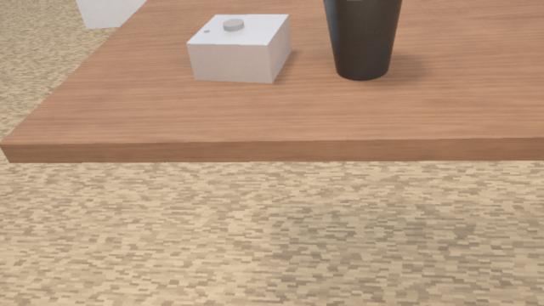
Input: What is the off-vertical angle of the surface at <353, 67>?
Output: approx. 8 degrees
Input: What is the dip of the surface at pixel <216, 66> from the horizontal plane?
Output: approx. 90 degrees
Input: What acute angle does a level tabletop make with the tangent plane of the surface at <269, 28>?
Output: approx. 0 degrees
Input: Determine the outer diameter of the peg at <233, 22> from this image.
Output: approx. 2.6 cm
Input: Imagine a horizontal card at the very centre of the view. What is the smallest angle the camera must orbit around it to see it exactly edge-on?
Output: approx. 37 degrees
